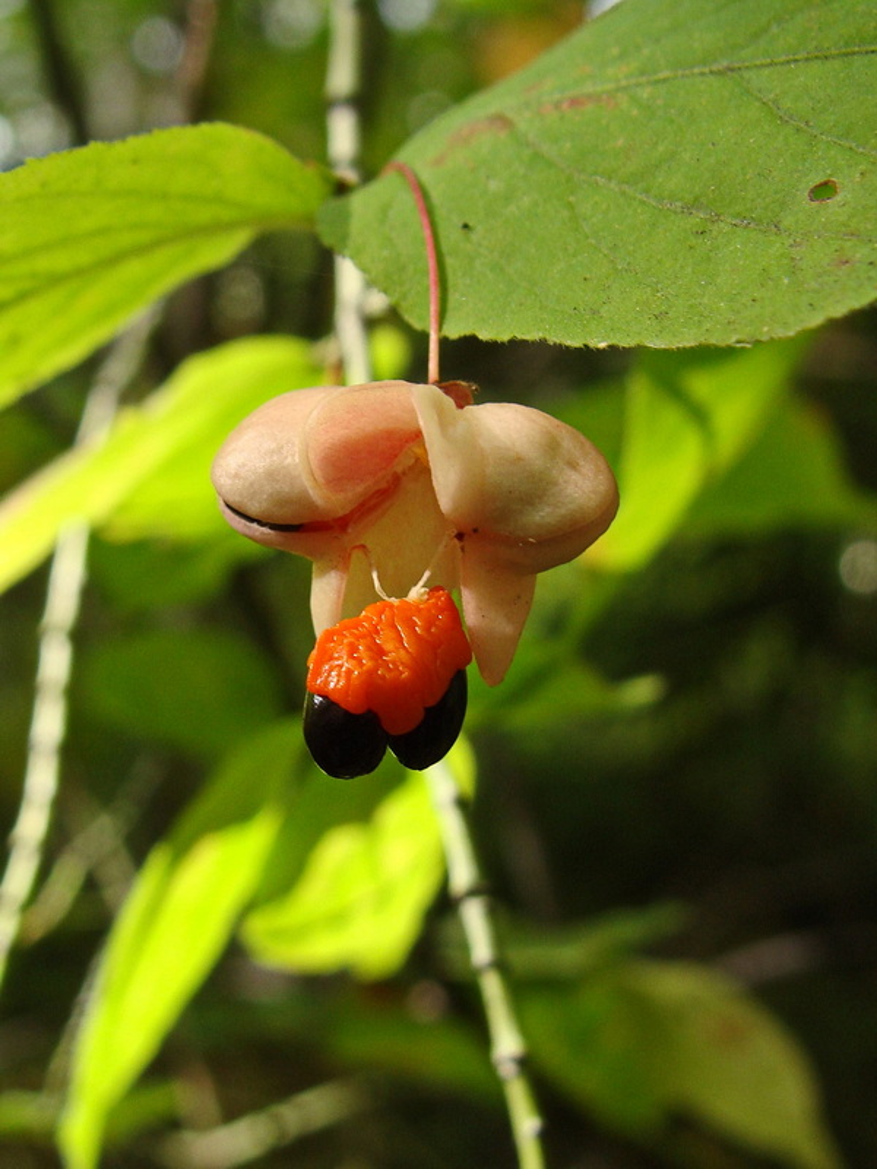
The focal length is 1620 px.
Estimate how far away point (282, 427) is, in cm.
4.6
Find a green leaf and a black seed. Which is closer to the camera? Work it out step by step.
Green leaf: pixel (686, 437), depth ≈ 7.1 cm
Black seed: pixel (433, 728), depth ≈ 4.5 cm
Compare the depths: 4.5 < 7.1
Answer: black seed
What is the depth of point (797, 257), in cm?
4.5
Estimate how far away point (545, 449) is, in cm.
4.5
